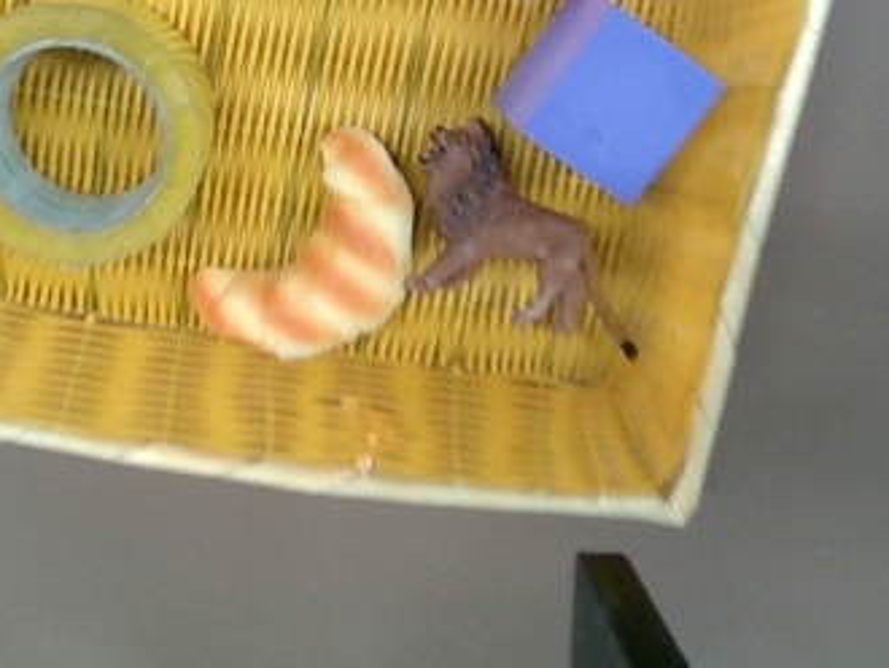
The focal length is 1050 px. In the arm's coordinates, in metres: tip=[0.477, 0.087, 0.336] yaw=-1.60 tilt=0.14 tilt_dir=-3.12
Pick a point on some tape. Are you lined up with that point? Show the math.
Tape: at (66, 227)
Where the gripper would land: (309, 146)
Gap right in the picture ≈ -0.104 m
Gap up in the picture ≈ -0.025 m
Picture right, in the arm's axes = (cos(yaw), sin(yaw)) = (cos(-1.60), sin(-1.60)) = (-0.029, -1.000)
Picture up, in the arm's axes = (-sin(yaw), cos(yaw)) = (1.000, -0.029)
Move = gap right · picture right + gap up · picture up = -0.104 · (-0.029, -1.000) + (-0.025) · (1.000, -0.029) = (-0.022, 0.105) m
New position = tip + move = (0.477, 0.087) + (-0.022, 0.105) = (0.455, 0.192) m
Length of the move = √((-0.022)² + 0.105²) = 0.107 m
Lined up (within 0.02 m)? 0.107 ≥ 0.02, so no
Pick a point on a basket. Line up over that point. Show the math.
Basket: at (462, 408)
Where the gripper would land: (309, 146)
Gap right in the picture ≈ 0.070 m
Gap up in the picture ≈ -0.123 m
Picture right, in the arm's axes = (cos(yaw), sin(yaw)) = (cos(-1.60), sin(-1.60)) = (-0.029, -1.000)
Picture up, in the arm's axes = (-sin(yaw), cos(yaw)) = (1.000, -0.029)
Move = gap right · picture right + gap up · picture up = 0.070 · (-0.029, -1.000) + (-0.123) · (1.000, -0.029) = (-0.125, -0.066) m
New position = tip + move = (0.477, 0.087) + (-0.125, -0.066) = (0.352, 0.021) m
Length of the move = √((-0.125)² + (-0.066)²) = 0.141 m
Already lined up (within 0.02 m)? 0.141 ≥ 0.02, so no
